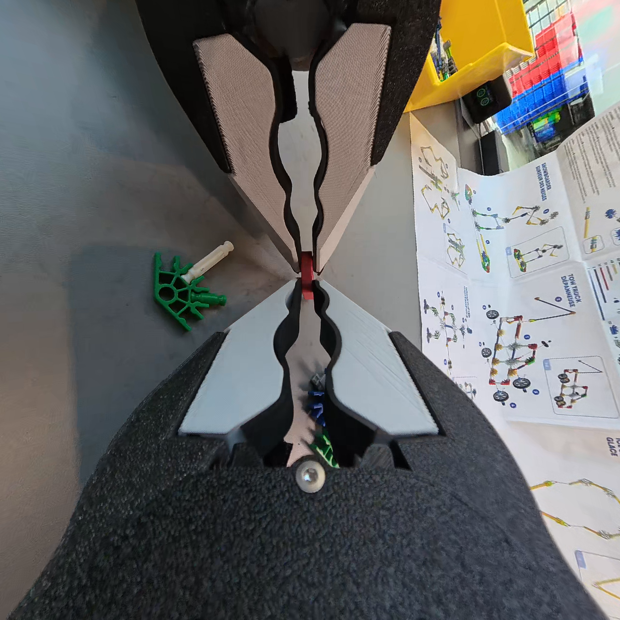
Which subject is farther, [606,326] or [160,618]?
[606,326]

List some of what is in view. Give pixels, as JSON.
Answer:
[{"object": "yellow bin", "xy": [476, 50]}]

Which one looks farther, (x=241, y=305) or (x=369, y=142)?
(x=241, y=305)

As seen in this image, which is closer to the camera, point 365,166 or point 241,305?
point 365,166

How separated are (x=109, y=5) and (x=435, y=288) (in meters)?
0.32

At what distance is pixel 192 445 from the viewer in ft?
0.20

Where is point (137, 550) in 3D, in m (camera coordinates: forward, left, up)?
(0.042, 0.028, -0.039)

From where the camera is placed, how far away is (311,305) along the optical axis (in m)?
0.18

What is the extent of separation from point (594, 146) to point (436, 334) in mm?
319

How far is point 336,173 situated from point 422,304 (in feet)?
0.68

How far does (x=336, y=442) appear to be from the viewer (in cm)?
7.7

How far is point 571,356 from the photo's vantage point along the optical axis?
0.31m

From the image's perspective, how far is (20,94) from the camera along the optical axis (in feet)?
0.33

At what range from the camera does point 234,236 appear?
5.85 inches

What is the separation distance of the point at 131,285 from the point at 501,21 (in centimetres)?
60.4

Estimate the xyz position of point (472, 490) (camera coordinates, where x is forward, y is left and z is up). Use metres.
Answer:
(0.054, -0.034, -0.037)

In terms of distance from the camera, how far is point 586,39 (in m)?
3.02

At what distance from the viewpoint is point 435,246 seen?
1.035 ft
